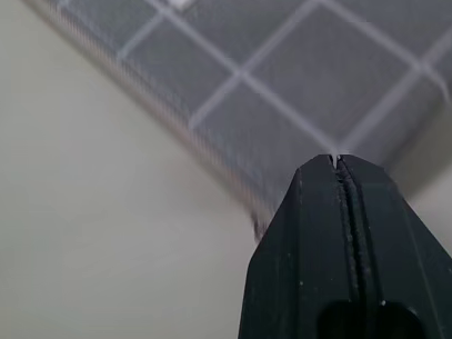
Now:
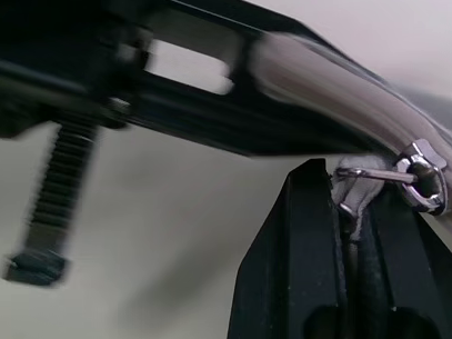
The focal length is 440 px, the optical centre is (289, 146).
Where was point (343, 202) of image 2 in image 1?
moved
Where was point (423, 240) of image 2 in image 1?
on the gripper
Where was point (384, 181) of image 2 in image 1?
moved
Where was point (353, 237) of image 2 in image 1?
on the gripper
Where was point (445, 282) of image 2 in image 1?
on the gripper
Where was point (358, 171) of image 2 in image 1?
moved
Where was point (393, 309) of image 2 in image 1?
on the gripper
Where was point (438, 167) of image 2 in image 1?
moved
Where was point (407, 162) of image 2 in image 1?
moved
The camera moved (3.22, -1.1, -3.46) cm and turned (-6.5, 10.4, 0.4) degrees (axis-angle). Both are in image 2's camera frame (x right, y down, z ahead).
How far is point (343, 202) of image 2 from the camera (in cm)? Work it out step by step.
In image 1: it moved, so can't triangulate
Depth ≈ 7.5 cm
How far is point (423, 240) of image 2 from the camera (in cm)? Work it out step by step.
In image 1: it moves with the camera, so can't triangulate
Depth ≈ 6.6 cm
